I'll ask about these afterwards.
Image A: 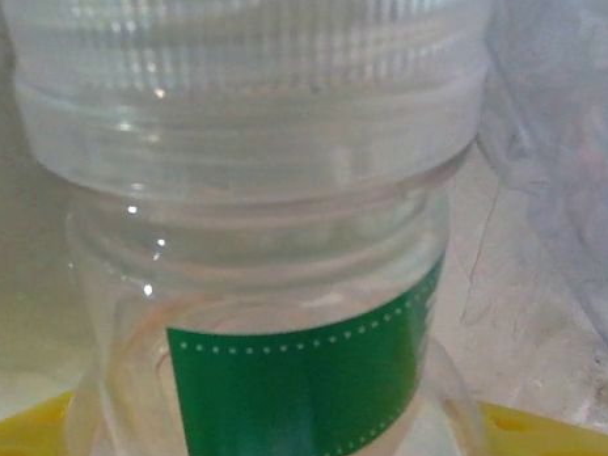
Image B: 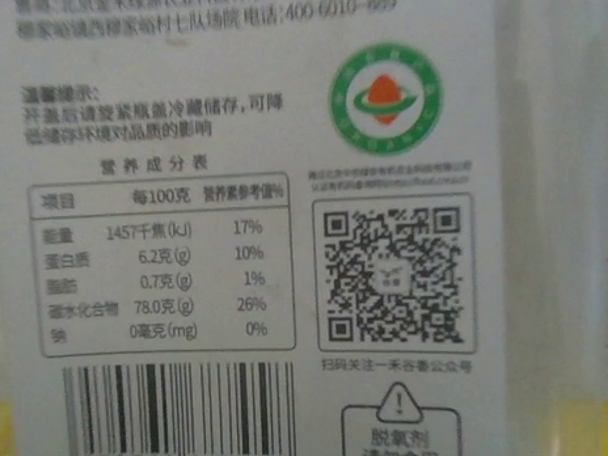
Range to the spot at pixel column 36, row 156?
11.7 centimetres
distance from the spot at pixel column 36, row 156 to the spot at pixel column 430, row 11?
9.3 centimetres
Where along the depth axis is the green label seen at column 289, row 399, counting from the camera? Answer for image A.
7.1 centimetres
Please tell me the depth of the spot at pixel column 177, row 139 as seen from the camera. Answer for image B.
11.9 centimetres
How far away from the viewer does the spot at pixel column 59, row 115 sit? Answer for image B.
11.6 centimetres
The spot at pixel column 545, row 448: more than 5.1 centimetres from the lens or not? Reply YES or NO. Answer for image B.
YES
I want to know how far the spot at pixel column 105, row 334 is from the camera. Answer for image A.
8.9 centimetres
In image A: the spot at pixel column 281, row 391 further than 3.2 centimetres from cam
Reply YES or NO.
YES
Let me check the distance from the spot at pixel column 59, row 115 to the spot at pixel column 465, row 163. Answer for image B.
9.2 centimetres
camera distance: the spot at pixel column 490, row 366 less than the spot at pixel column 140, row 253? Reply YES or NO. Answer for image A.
NO
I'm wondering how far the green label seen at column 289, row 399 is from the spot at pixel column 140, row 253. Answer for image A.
3.7 centimetres
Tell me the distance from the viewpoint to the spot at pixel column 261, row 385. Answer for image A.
7.0 centimetres
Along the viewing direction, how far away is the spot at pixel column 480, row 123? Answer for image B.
10.9 centimetres
